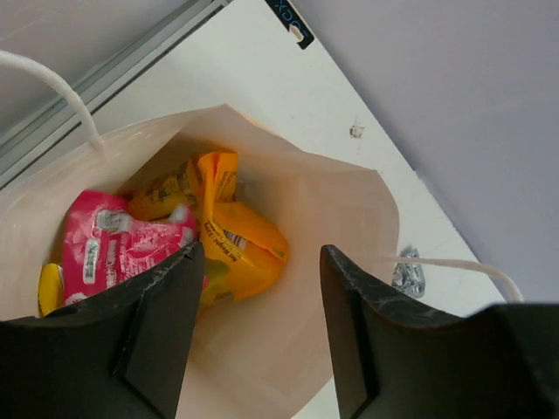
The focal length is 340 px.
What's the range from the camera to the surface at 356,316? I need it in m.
About 0.082 metres.
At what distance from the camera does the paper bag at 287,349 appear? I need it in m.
0.245 metres or so.
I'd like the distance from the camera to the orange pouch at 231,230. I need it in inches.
11.6 inches from the camera.
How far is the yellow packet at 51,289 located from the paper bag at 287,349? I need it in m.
Close to 0.158 metres.
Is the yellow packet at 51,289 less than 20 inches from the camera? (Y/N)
Y.
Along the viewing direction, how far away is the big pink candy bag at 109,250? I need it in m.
Around 0.228 metres.
